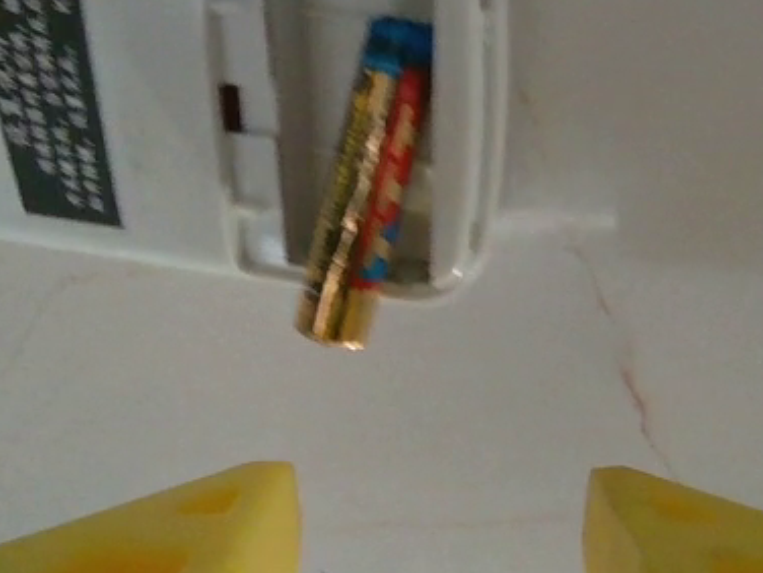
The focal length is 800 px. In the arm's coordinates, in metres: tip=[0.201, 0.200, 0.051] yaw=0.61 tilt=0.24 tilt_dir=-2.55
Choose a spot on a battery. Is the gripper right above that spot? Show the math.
Battery: at (398, 43)
Going straight down, the gripper lands at: (499, 327)
Error right in the picture ~ -0.012 m
Error up in the picture ~ 0.047 m
Picture right, in the arm's axes = (cos(yaw), sin(yaw)) = (cos(0.61), sin(0.61)) = (0.820, 0.573)
Picture up, in the arm's axes = (-sin(yaw), cos(yaw)) = (-0.573, 0.820)
Move = error right * picture right + error up * picture up = -0.012 * (0.820, 0.573) + 0.047 * (-0.573, 0.820) = (-0.037, 0.032) m
New position = tip + move = (0.201, 0.200) + (-0.037, 0.032) = (0.164, 0.232) m
Distance to move = sqrt((-0.037)**2 + 0.032**2) = 0.049 m
Lined up (within 0.02 m)? 0.049 >= 0.02, so no
